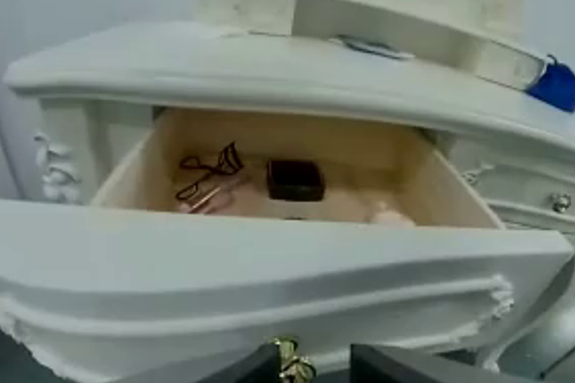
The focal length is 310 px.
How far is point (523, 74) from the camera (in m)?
0.558
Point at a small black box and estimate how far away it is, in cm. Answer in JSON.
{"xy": [294, 178], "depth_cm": 35.3}
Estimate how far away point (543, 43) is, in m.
0.647
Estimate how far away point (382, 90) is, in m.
0.290
